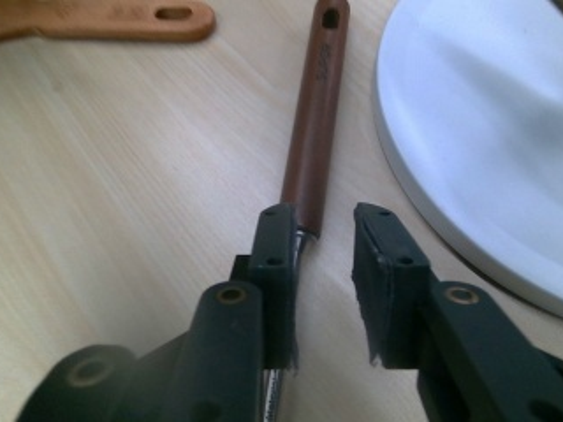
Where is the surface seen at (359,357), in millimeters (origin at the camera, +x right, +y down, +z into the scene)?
(28, 51, 133)

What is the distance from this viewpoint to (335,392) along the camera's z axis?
129mm

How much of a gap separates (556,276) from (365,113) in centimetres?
9.9

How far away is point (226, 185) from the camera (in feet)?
0.538

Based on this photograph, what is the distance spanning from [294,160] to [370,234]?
2.90 inches

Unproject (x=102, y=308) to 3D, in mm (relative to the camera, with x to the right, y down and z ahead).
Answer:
(-68, 37, 147)

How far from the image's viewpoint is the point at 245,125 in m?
0.175

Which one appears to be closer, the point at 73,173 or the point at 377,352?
the point at 377,352

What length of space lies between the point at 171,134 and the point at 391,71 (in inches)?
4.06

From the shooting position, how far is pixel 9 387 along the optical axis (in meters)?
0.138

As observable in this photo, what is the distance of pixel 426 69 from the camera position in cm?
16.7

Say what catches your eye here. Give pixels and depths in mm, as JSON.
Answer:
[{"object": "ladle", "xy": [315, 113], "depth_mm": 157}]

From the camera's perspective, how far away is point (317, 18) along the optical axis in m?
0.177

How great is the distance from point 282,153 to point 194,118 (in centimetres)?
4.6

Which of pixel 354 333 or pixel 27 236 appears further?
pixel 27 236

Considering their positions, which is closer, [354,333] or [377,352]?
[377,352]

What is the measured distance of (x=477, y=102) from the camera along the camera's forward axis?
159mm

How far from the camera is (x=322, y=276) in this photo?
145 mm
